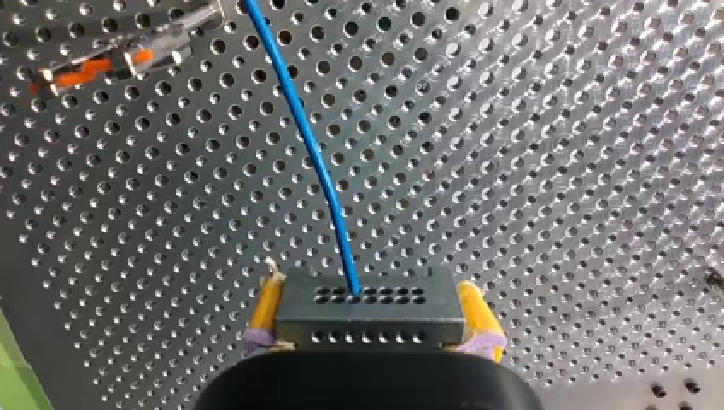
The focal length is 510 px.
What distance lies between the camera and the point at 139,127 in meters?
0.332

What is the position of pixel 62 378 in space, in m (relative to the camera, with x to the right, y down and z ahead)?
(-0.252, 0.133, 0.431)

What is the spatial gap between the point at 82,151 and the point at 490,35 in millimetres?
270

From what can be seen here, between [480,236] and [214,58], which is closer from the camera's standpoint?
[214,58]

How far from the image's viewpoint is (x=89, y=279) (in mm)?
384

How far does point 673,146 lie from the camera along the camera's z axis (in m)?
0.348

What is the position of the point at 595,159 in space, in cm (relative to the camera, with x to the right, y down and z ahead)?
(15.7, -4.1, 35.1)

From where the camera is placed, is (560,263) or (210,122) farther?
(560,263)

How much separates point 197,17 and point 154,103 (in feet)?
0.276

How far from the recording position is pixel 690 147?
0.349 metres

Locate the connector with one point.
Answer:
(371,310)

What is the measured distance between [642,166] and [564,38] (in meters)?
0.110

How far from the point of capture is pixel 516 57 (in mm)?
317

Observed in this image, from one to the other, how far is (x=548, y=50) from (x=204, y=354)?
0.341 m

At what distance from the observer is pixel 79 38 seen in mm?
304

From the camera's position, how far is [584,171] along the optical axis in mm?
355

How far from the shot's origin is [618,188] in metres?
0.366

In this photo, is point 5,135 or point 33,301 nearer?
point 5,135
